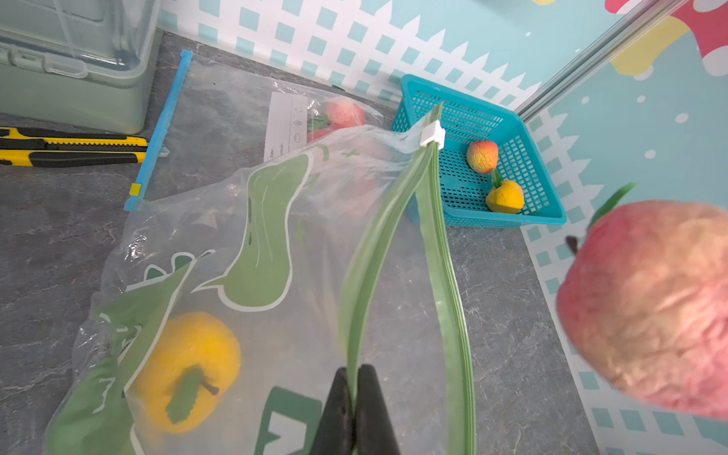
1. Determine the distance from the surface at x=527, y=403 to the surface at x=86, y=62.
705 millimetres
2. Measure the surface at x=507, y=152 to the surface at x=18, y=16, straight line.
779 millimetres
3. the depth at the surface at x=86, y=62?
244 millimetres
4. Depth-wise, the surface at x=444, y=15 or the surface at x=457, y=173: which comes first?
the surface at x=444, y=15
